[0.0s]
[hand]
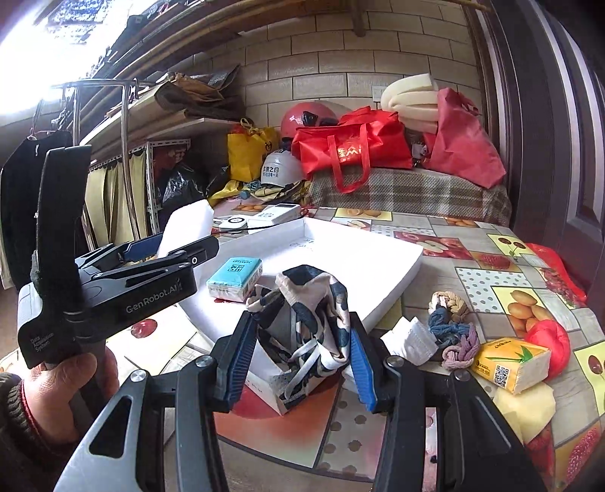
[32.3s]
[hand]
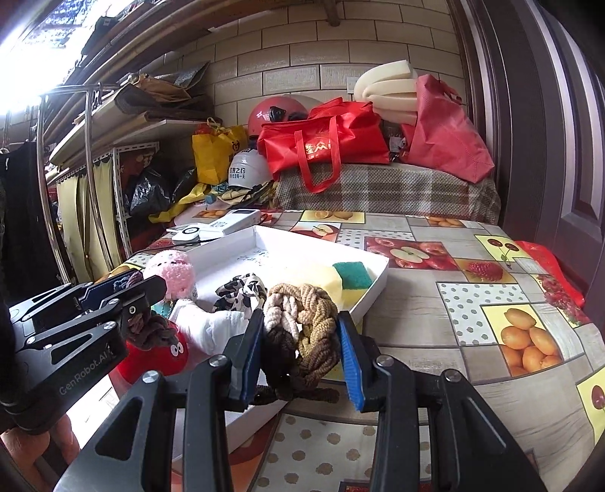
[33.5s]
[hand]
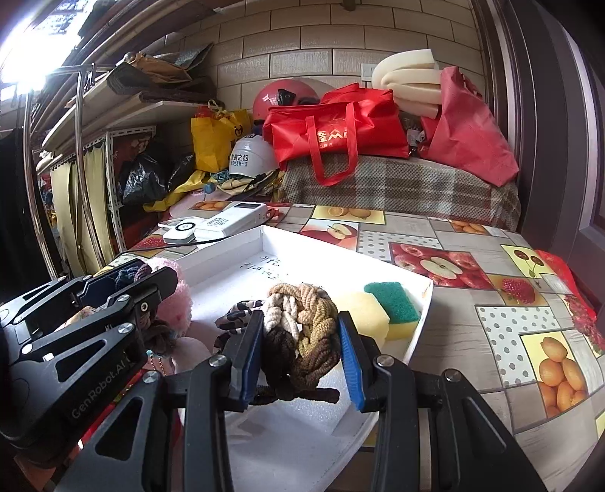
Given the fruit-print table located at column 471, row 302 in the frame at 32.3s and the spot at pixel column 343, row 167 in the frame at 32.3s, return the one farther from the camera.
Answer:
the spot at pixel column 343, row 167 in the frame at 32.3s
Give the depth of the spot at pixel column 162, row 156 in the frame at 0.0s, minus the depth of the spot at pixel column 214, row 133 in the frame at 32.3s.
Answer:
125 mm
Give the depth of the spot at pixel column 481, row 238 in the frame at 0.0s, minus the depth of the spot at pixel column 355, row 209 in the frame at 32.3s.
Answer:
-266 mm
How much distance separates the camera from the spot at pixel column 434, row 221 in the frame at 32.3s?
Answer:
500 mm
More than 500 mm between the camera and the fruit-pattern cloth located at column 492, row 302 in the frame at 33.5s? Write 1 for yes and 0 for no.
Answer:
0
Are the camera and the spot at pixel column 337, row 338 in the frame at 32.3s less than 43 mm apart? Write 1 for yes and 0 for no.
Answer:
0
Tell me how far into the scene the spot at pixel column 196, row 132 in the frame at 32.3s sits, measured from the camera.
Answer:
762 mm
